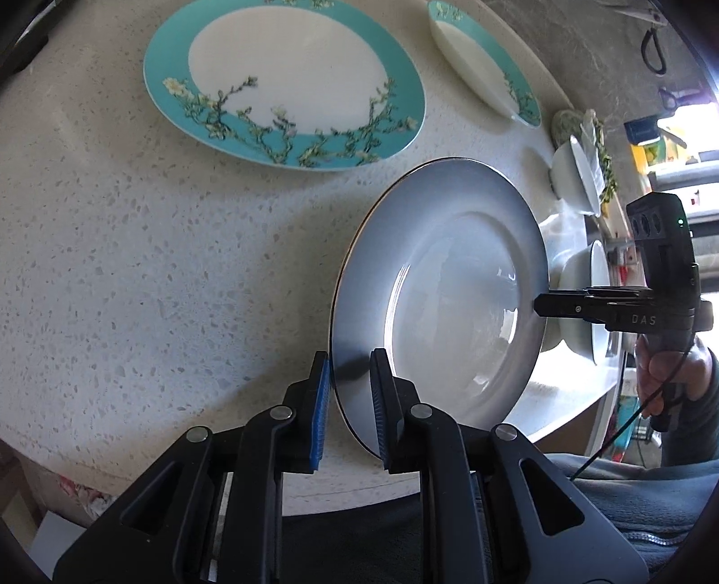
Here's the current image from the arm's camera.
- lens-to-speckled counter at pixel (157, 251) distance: 114 mm.
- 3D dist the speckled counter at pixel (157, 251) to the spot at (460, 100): 322 mm.
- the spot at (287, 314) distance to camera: 147 mm.
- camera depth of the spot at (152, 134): 109 mm.
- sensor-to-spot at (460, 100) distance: 244 mm.
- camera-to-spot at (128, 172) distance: 104 mm.
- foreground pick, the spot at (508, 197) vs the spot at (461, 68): The spot at (508, 197).
